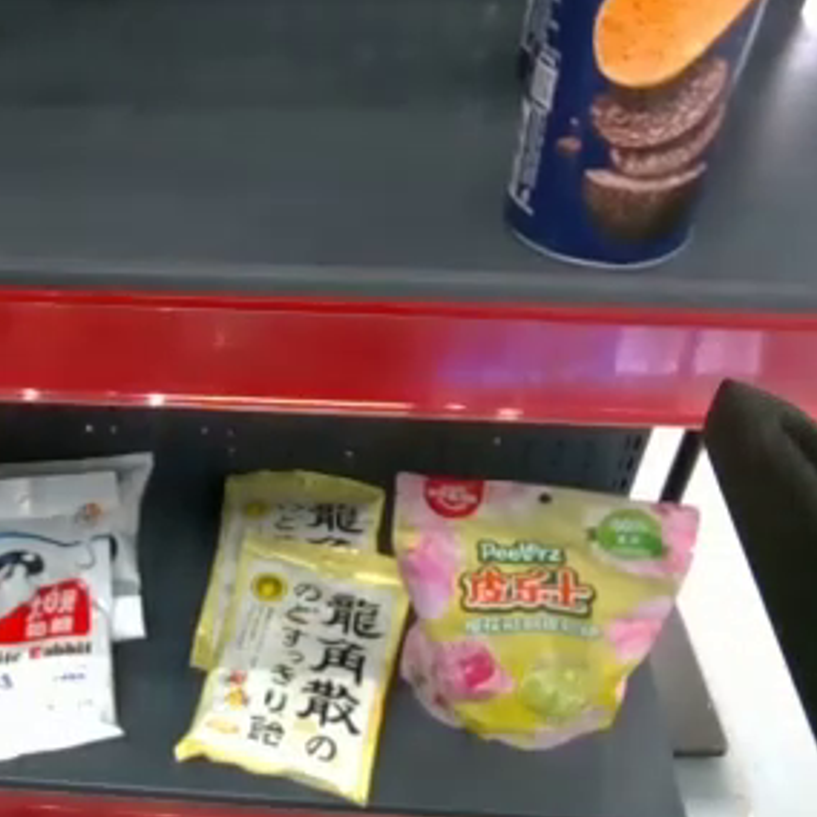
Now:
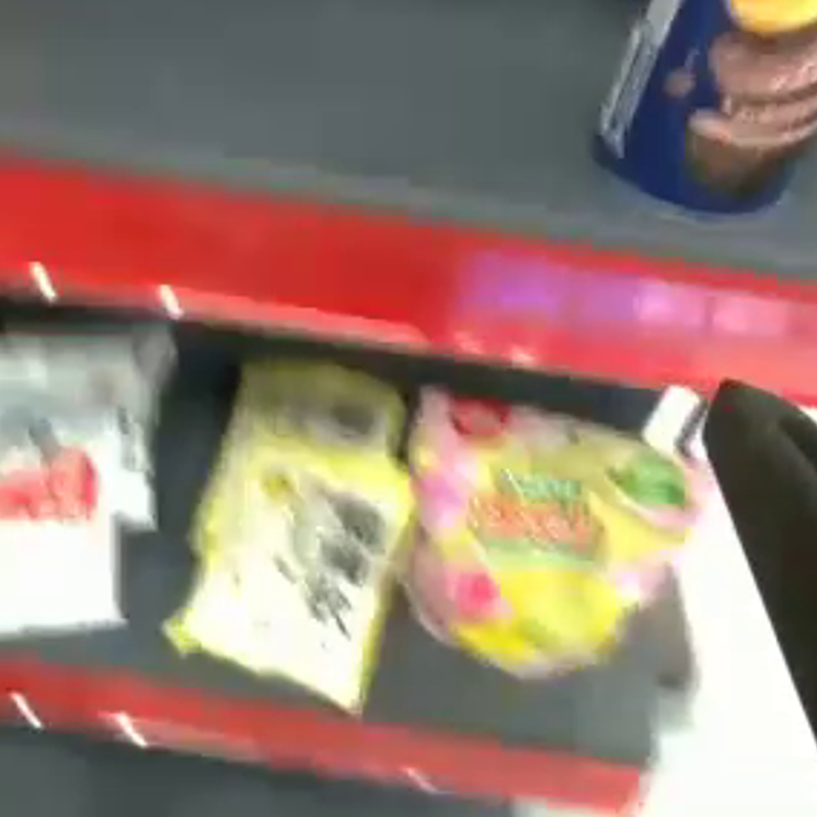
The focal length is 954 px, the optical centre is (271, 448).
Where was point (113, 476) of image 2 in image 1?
[105, 596]
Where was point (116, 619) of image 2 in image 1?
[116, 739]
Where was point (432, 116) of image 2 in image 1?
[357, 203]
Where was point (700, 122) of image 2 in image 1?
[594, 174]
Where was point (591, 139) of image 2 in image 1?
[505, 210]
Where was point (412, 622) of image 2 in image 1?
[415, 707]
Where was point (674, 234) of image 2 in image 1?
[590, 279]
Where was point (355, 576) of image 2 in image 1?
[352, 668]
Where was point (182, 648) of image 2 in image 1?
[184, 760]
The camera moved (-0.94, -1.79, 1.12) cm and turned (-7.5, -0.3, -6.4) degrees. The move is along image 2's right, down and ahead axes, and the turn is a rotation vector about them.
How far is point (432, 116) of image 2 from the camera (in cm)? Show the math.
Same point in image 1: (357, 203)
Lens distortion: small
With the camera's turn undone = (357, 203) rotated by (7.5, 0.3, 6.4) degrees = (401, 77)
Shift in y = 77 − 116 = -39 px
Pixels from centre = 77 − 448 = -371 px
Depth = (focal length × move down − pixels from centre × move ahead) ÷ shift = (954 × (-1.79) − (-371) × 1.12) ÷ (-39) = (-1707.66 − (-415.52)) ÷ (-39) = -1292.14 ÷ (-39) = 33.1 cm
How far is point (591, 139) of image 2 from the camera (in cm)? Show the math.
Same point in image 1: (505, 210)
Lens distortion: small
With the camera's turn undone = (505, 210) rotated by (7.5, 0.3, 6.4) degrees = (553, 102)
Shift in x = 553 − 591 = -38 px
Pixels from centre = 553 − 271 = 282 px
Depth = (focal length × move right − pixels from centre × move ahead) ÷ shift = (954 × (-0.94) − 282 × 1.12) ÷ (-38) = (-896.76 − 315.84) ÷ (-38) = -1212.6 ÷ (-38) = 31.9 cm
